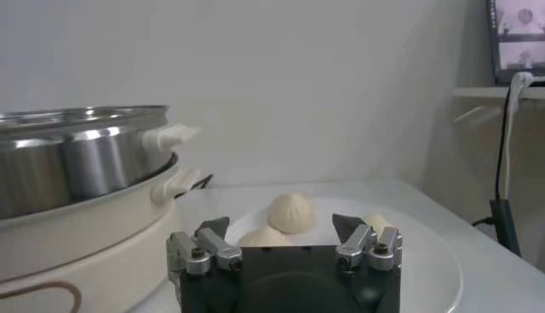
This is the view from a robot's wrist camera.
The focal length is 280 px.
Estimate depth: pixel (275, 194).
(A) 115.1 centimetres (B) 20.0 centimetres (C) 64.2 centimetres (D) 35.8 centimetres
C
Estimate depth: pixel (419, 133).
(A) 69.1 centimetres (B) 44.9 centimetres
A
Estimate depth: pixel (437, 228).
(A) 46.3 centimetres (B) 29.5 centimetres
A
Estimate depth: pixel (420, 107).
(A) 42.5 centimetres (B) 67.8 centimetres (C) 108.0 centimetres (D) 26.7 centimetres
B
